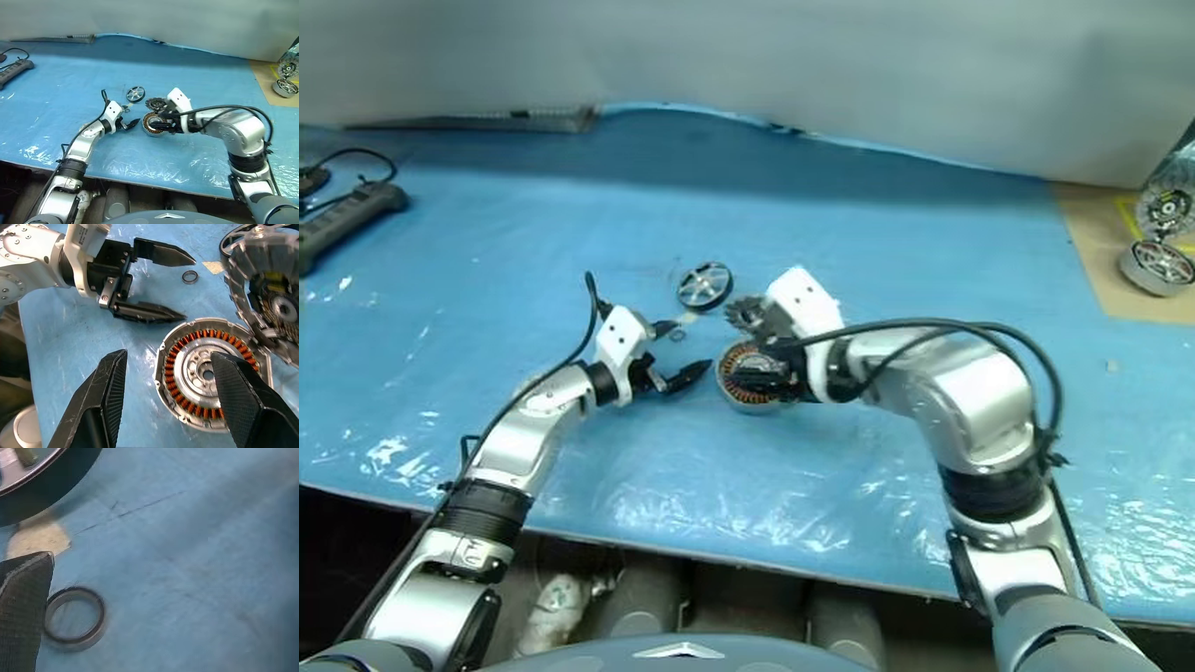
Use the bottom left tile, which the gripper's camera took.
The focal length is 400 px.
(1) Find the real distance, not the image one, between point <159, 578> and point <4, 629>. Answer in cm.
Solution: roughly 6.4 centimetres
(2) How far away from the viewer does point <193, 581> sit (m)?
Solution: Estimated at 0.128 metres.
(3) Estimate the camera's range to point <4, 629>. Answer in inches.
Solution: 2.9 inches or so.
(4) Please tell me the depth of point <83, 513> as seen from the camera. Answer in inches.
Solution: About 5.9 inches from the camera.
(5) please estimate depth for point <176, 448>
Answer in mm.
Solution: That's 172 millimetres.
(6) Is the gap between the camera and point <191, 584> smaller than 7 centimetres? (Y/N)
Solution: N
